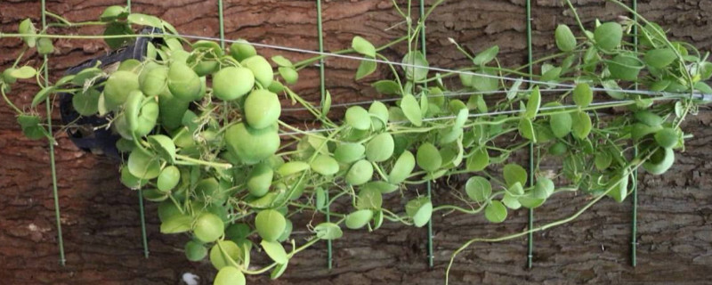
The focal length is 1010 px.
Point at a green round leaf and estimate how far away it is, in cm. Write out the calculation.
Pixel: (252, 142)
Edges: (225, 140), (279, 145)
Size in the image = √((279 − 225)² + (145 − 140)²) = 54 px
True size ≈ 4.4 cm
Depth = focal length × true size / size in the image = 1010 × 4.4 / 54 = 82.3 cm
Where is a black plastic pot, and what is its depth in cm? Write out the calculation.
Pixel: (91, 122)
Edges: (78, 147), (144, 28)
Size in the image = √((144 − 78)² + (147 − 28)²) = 136 px
True size ≈ 13.1 cm
Depth = focal length × true size / size in the image = 1010 × 13.1 / 136 = 97.3 cm
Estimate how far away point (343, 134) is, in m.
0.92
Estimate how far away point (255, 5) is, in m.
1.14
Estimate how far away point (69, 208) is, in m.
1.19
